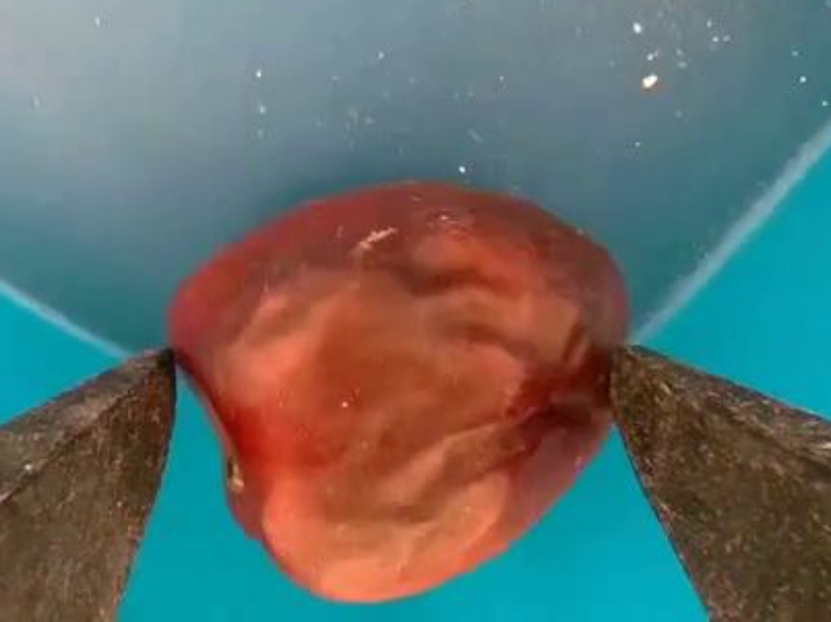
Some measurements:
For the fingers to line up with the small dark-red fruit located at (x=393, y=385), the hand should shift 4 millimetres left.
